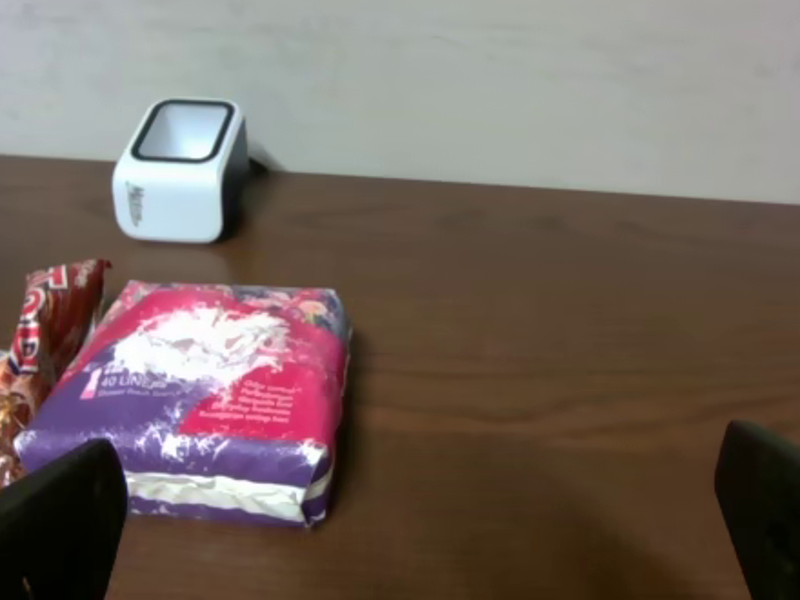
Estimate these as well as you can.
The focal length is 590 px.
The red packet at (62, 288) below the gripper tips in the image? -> No.
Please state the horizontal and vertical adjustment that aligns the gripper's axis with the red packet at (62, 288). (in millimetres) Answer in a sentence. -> In the gripper frame, pointing the fingers straight at the red packet at (62, 288) calls for a shift of 192 mm to the left and 72 mm down.
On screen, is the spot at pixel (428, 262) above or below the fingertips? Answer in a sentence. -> The spot at pixel (428, 262) appears above the fingertips in the 2D image.
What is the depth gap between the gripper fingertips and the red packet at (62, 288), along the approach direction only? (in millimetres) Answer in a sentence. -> The remaining forward travel before the fingers are even with the red packet at (62, 288) is 217 mm.
